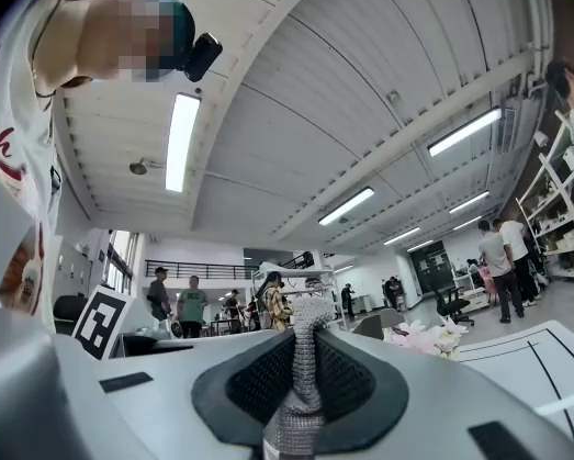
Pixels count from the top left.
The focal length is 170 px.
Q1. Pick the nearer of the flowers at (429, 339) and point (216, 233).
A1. the flowers at (429, 339)

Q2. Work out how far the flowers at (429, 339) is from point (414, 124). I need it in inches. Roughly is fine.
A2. about 103 inches

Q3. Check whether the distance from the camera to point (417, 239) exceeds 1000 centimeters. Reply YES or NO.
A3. NO

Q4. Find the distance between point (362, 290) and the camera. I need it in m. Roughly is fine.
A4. about 4.62 meters

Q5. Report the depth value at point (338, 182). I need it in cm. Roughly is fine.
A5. about 268 centimeters

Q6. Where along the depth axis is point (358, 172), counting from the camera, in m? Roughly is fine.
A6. about 2.39 meters

